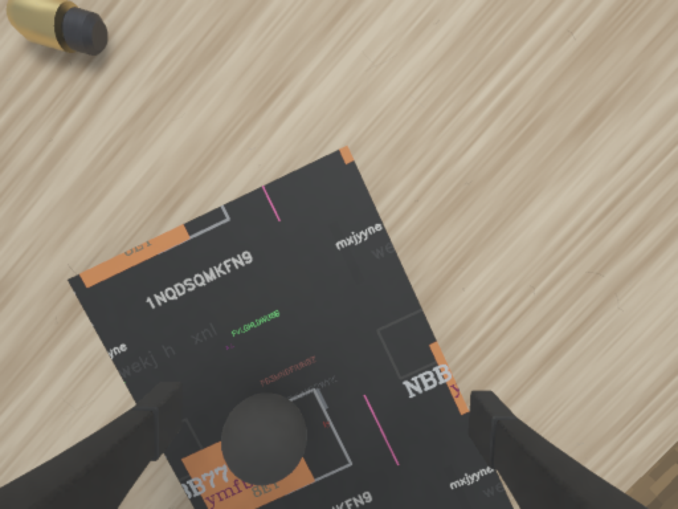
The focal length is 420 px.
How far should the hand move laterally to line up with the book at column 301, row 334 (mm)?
left by 14 mm

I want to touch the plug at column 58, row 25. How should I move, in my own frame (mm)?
left by 120 mm; up by 153 mm; forward by 53 mm

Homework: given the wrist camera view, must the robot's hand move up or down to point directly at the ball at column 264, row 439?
down

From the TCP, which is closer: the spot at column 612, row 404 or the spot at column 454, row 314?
the spot at column 454, row 314

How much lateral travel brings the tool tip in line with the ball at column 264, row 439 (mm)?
left by 27 mm

